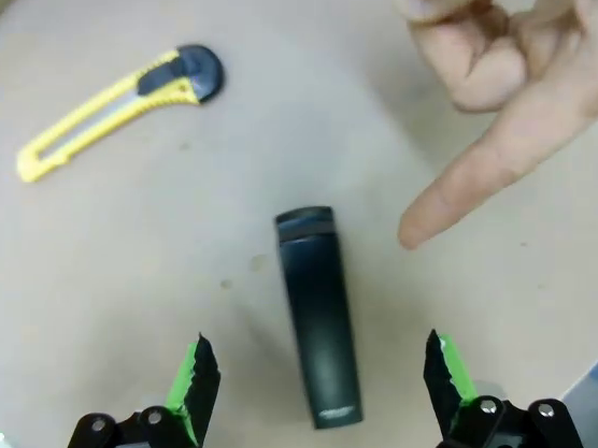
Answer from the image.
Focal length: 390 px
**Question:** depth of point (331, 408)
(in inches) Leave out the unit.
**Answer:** 7.5

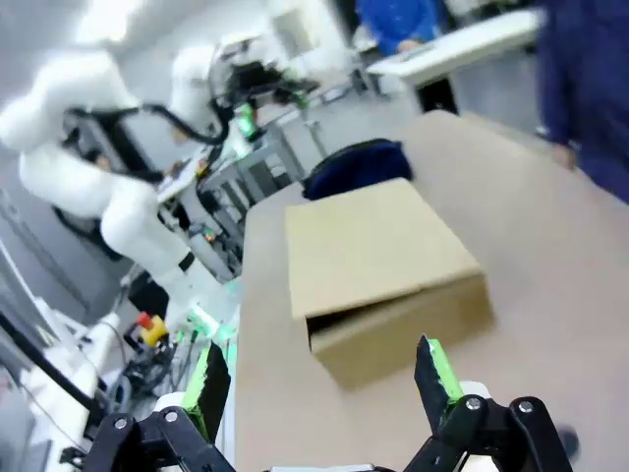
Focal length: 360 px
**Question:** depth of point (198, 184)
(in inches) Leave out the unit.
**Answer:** 85.5

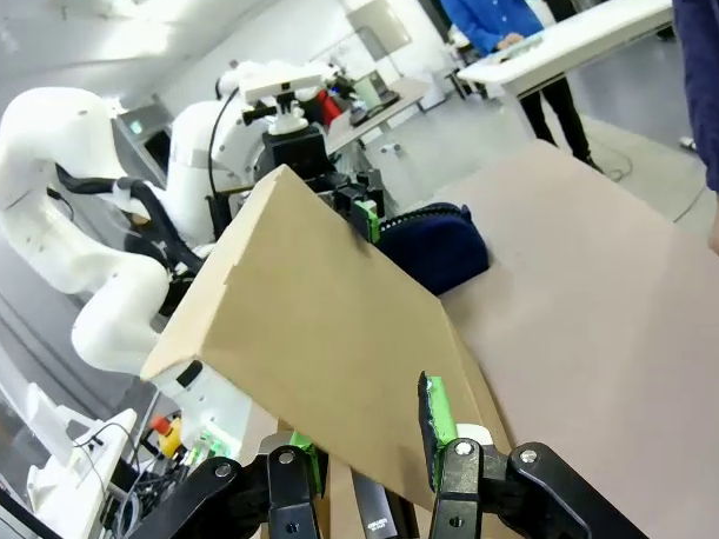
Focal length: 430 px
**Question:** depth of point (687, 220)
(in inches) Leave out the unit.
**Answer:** 54.7

